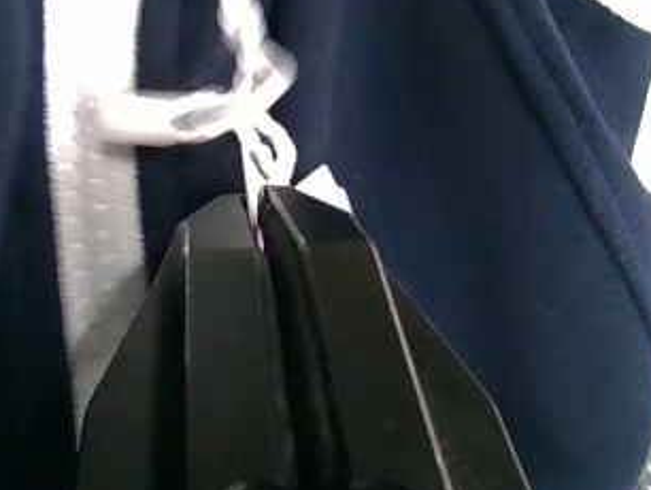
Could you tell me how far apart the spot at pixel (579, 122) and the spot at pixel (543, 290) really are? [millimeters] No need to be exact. Approx. 25 millimetres
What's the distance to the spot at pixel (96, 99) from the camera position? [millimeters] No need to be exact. Approx. 87 millimetres
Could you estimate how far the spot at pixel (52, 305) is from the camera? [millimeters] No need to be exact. Approx. 86 millimetres
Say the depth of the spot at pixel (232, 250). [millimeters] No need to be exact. Approx. 81 millimetres
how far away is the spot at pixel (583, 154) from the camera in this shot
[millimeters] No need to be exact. Approx. 127 millimetres
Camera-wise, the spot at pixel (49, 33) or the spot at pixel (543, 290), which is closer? The spot at pixel (49, 33)
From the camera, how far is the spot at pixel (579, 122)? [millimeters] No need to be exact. Approx. 128 millimetres
